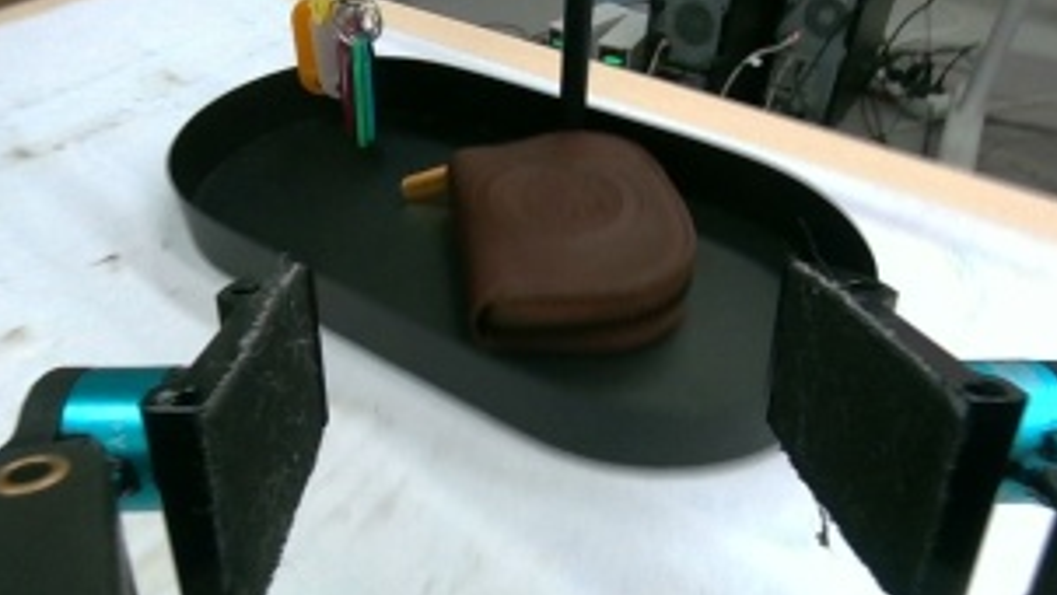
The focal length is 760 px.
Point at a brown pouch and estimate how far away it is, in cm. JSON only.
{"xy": [575, 239], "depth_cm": 26.5}
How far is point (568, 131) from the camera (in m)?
0.333
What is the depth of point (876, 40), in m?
1.608
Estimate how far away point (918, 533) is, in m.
0.081
